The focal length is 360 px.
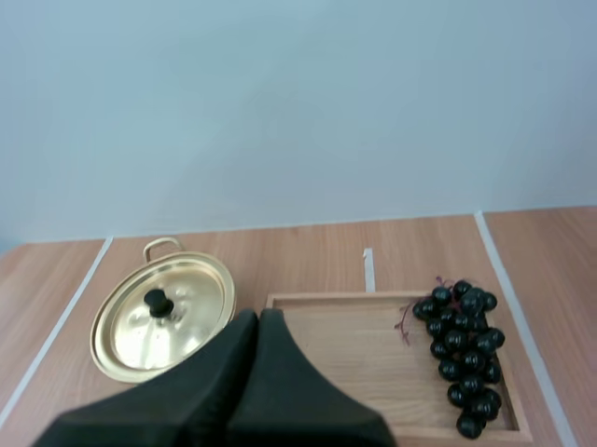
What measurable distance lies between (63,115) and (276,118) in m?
0.28

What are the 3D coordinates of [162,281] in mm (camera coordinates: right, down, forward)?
(-175, 68, 449)

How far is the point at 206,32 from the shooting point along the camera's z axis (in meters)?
0.38

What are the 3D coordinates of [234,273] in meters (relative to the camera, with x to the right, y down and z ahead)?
(-0.101, 0.068, 0.535)

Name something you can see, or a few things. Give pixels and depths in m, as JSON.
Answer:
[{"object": "pot", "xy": [163, 322], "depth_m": 0.399}, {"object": "wooden tray", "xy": [354, 348], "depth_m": 0.410}]

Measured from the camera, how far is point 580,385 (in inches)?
13.81

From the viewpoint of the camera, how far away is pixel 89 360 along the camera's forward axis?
0.47m

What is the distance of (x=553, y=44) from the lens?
36.3 cm

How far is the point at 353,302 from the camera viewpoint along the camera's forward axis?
1.463ft

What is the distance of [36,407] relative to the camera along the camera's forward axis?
43.6cm

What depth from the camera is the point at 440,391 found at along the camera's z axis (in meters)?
0.36

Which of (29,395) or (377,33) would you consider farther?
(29,395)

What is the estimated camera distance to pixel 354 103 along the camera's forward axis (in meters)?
0.43

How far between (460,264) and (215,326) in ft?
1.05

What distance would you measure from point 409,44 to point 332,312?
1.031ft

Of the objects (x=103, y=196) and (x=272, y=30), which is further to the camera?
(x=103, y=196)

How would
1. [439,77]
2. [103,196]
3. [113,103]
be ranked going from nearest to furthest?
[439,77]
[113,103]
[103,196]

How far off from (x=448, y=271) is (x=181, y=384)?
0.46 meters
